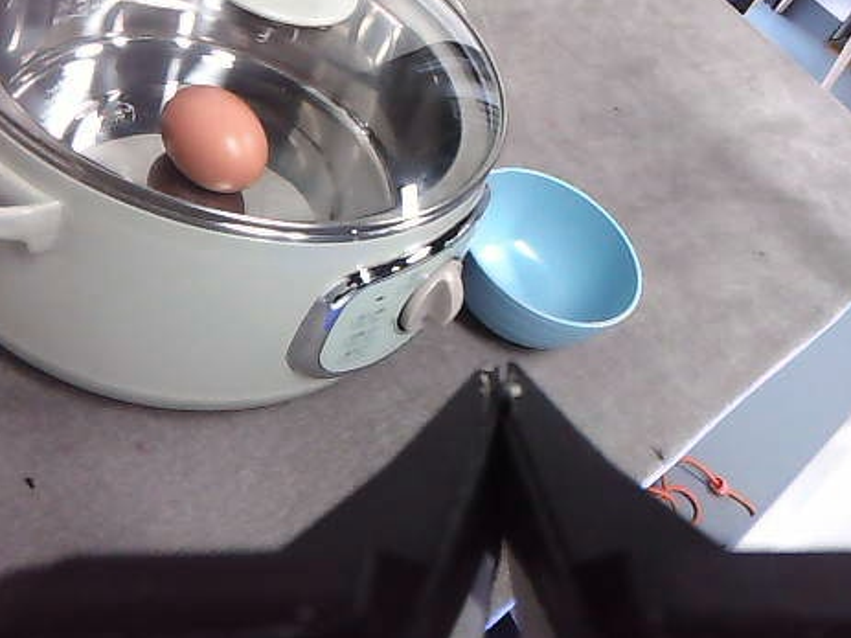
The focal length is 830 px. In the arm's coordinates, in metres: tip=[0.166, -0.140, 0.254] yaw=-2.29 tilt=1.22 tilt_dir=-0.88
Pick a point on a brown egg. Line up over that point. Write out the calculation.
Brown egg: at (214, 138)
Going straight down, the gripper lands: below the image
Error right in the image ~ -0.070 m
Error up in the image ~ 0.229 m
Image right, in the arm's axes = (cos(yaw), sin(yaw)) = (cos(-2.29), sin(-2.29)) = (-0.659, -0.752)
Image up, in the arm's axes = (-sin(yaw), cos(yaw)) = (0.752, -0.659)
Move = error right * image right + error up * image up = -0.070 * (-0.659, -0.752) + 0.229 * (0.752, -0.659) = (0.218, -0.098) m
Target = tip + move = (0.166, -0.140) + (0.218, -0.098) = (0.384, -0.238) m
Distance to move = sqrt(0.218**2 + (-0.098)**2) = 0.239 m
Lined up before moving (within 0.02 m)? 0.239 >= 0.02, so no
